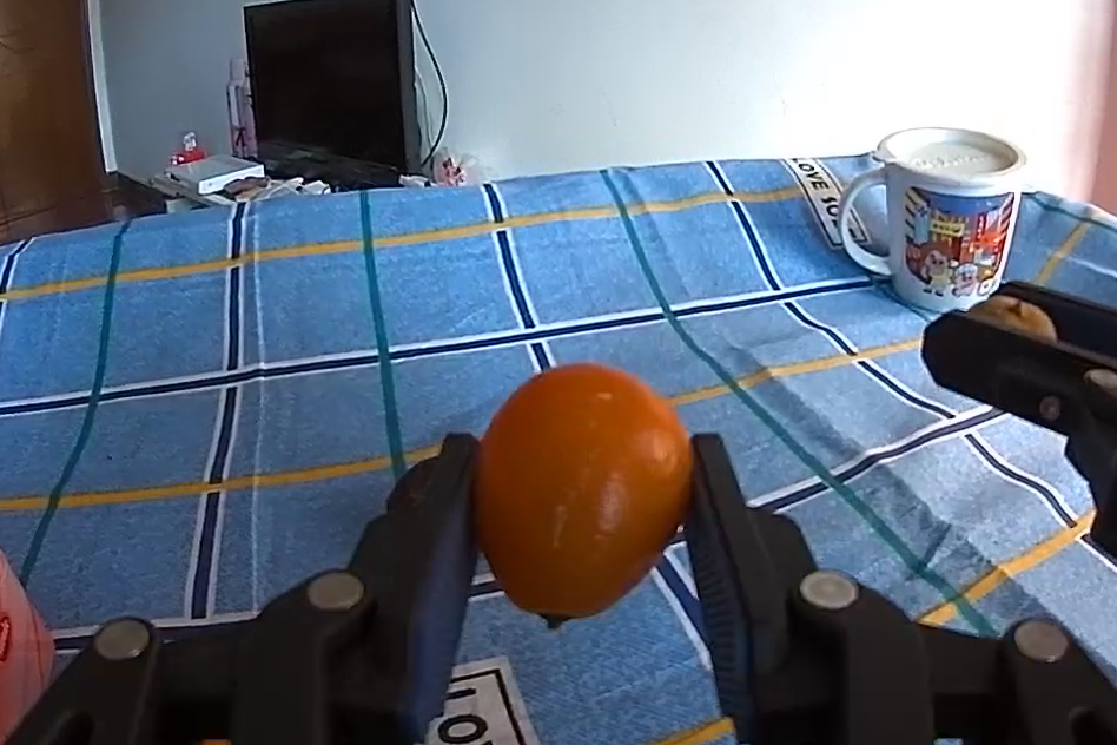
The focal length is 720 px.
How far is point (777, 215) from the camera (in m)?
0.47
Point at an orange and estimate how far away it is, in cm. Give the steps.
Location: (586, 457)
Endpoints: (504, 590), (646, 385)
Size in the image = sqrt((646 - 504)**2 + (590 - 385)**2) = 249 px
True size ~ 3.8 cm
Depth = focal length * true size / size in the image = 720 * 3.8 / 249 = 11.0 cm
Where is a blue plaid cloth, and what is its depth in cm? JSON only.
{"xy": [173, 415], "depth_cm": 29.6}
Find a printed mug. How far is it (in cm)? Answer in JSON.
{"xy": [952, 186], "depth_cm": 36.5}
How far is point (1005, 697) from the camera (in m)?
0.06
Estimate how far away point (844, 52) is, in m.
1.12
